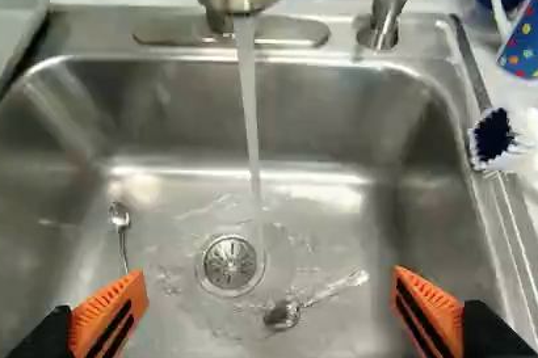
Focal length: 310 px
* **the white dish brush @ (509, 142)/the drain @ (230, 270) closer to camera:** white dish brush
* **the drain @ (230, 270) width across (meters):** 0.10
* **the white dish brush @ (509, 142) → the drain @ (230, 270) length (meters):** 0.39
